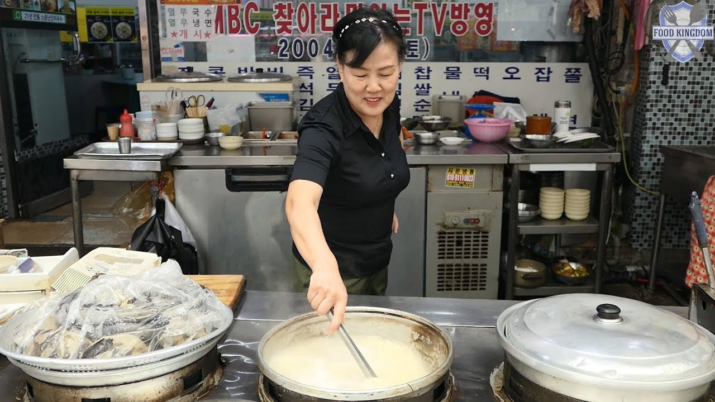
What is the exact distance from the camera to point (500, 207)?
3.79 m

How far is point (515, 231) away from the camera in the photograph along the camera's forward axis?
3826 mm

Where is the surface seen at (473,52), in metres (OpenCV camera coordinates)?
(0.91, -1.16, 4.89)

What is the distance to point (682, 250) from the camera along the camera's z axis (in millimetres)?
4582

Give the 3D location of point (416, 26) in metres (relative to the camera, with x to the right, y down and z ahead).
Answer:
(0.46, -1.35, 4.88)

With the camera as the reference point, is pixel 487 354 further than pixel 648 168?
No

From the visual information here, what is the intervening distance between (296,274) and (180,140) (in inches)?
76.5

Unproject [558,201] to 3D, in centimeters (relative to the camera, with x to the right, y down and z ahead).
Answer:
(127, 0, 396)

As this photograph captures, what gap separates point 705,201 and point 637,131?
4.18 feet

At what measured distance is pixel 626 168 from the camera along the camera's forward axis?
14.9 feet

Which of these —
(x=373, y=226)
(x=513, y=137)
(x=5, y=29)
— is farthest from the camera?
(x=5, y=29)

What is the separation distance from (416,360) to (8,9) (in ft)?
18.0

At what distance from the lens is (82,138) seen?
22.9 ft

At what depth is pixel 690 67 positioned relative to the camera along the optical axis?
4.22 metres

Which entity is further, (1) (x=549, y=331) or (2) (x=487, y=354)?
(2) (x=487, y=354)

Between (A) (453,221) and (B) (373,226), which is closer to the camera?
(B) (373,226)

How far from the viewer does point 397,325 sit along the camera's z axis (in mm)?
1504

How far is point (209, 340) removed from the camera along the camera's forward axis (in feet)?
4.28

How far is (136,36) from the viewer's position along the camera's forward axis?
7.50 m

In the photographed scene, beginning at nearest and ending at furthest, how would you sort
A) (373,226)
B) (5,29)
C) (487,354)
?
(487,354)
(373,226)
(5,29)

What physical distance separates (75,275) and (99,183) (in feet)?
20.0

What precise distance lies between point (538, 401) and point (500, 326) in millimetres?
166

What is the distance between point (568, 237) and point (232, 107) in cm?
257
